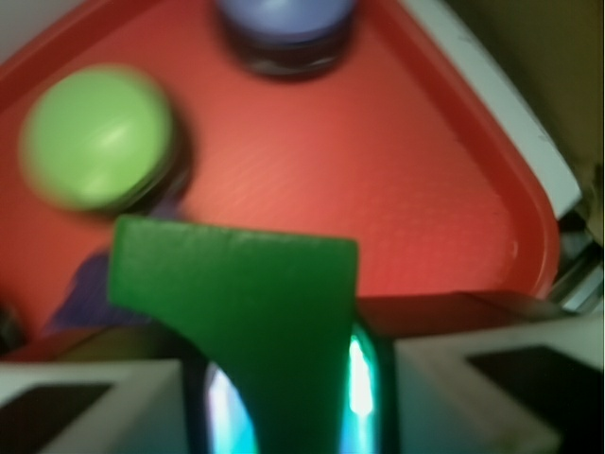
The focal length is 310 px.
the point at (289, 210) distance from viewpoint = 184 mm.
estimated depth of the point at (142, 110) = 149 mm.
lens-to-point at (458, 124) distance = 187 mm.
the point at (539, 143) depth value = 199 mm.
